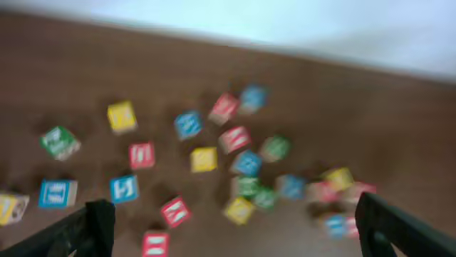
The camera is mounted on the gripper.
Pushing the red block at column 141, row 150 leftward: does that bring it nearer the image centre? Return JSON. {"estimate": "no"}
With x growing to the right, is centre_x minus the wooden block at column 121, row 113's x greater than zero? Return JSON. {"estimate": "yes"}
